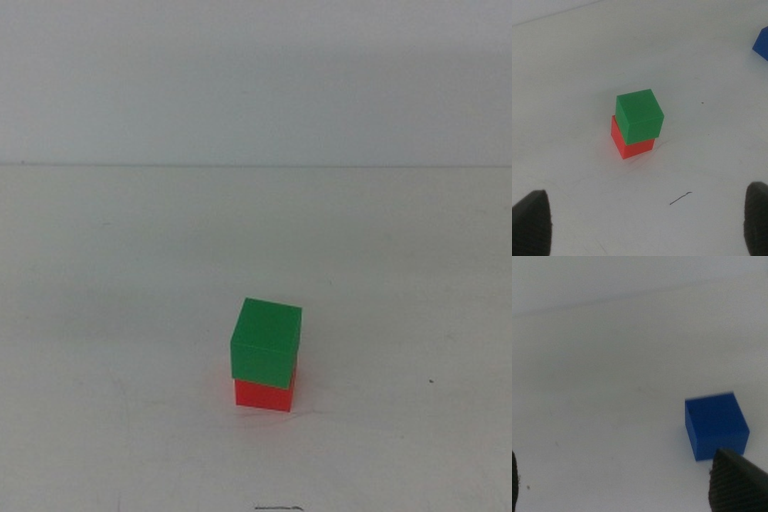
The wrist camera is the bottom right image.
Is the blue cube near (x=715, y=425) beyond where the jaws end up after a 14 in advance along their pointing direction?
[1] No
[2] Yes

1

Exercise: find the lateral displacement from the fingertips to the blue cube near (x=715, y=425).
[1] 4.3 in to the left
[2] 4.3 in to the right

2

